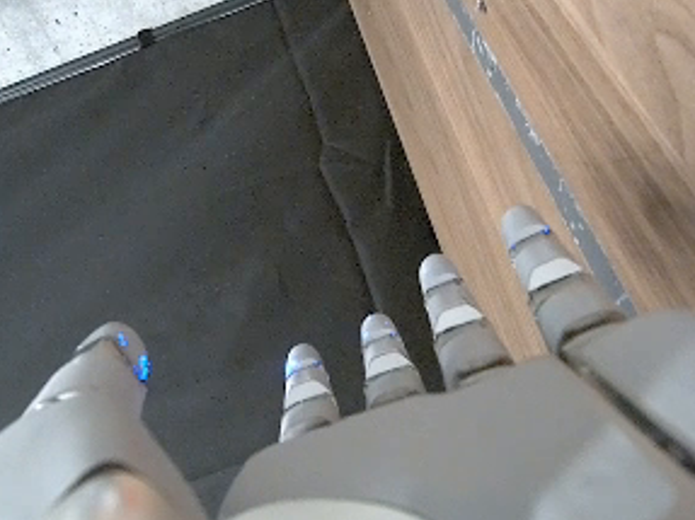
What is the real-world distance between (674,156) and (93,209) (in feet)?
2.23

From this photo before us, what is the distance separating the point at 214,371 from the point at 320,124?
0.33 meters

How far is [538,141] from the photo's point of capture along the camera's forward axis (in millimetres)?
299

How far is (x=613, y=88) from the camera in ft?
0.73

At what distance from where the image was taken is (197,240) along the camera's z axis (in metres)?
0.65

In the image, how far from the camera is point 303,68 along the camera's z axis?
77.9cm

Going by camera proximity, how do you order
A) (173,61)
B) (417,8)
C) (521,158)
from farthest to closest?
1. (173,61)
2. (417,8)
3. (521,158)

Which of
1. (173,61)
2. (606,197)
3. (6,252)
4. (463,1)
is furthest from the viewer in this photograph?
(173,61)

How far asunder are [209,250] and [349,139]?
223 mm

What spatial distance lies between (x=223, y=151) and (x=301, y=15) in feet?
0.88

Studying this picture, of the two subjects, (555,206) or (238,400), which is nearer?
(555,206)

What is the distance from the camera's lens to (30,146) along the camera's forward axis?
0.79m

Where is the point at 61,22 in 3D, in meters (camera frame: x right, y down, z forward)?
(-0.504, -0.382, 0.916)

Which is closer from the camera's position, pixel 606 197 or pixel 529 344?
pixel 606 197

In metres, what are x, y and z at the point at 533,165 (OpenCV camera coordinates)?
(0.103, -0.048, 0.312)

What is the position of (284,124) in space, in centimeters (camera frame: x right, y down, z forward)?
(-8.8, -16.8, 72.8)

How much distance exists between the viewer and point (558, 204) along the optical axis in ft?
0.96

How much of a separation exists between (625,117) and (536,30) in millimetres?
77

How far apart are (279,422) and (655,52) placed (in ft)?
1.42

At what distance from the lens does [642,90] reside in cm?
20.8

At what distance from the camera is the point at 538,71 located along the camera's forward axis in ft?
0.92

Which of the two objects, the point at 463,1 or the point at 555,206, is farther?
the point at 463,1

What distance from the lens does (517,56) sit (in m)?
0.30
